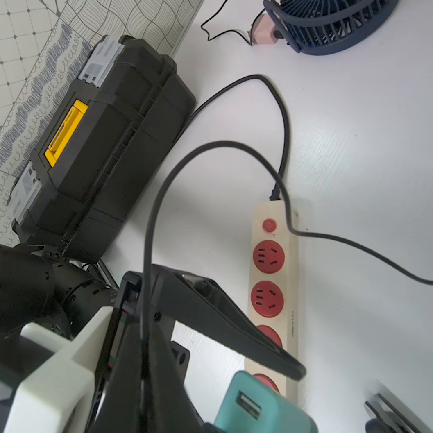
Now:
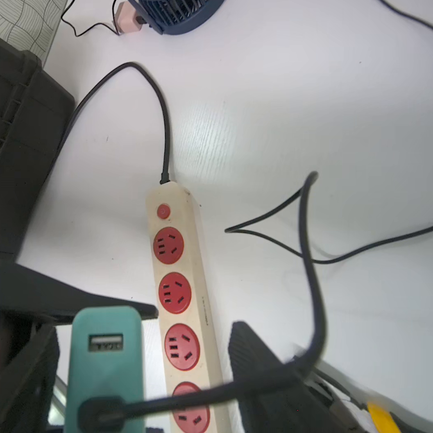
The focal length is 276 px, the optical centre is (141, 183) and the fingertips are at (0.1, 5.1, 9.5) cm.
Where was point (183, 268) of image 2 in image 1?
[279, 281]
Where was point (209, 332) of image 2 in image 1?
[293, 343]
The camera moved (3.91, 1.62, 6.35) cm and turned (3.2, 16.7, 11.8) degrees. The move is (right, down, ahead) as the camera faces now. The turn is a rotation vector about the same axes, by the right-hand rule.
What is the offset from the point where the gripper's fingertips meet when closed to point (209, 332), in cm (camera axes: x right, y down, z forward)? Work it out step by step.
In image 1: (293, 343)
Lens distortion: small, but non-square pixels can throw off triangulation
Depth ≈ 26.7 cm
Right of the camera ≈ 6.6 cm
Down from the camera ≈ 13.5 cm
From the fingertips = (right, down, depth) - fingertips = (6.6, 13.5, 26.7) - (0.1, 5.1, 9.5) = (6.5, 8.4, 17.2) cm
Would closing now pinch that exact spot? no
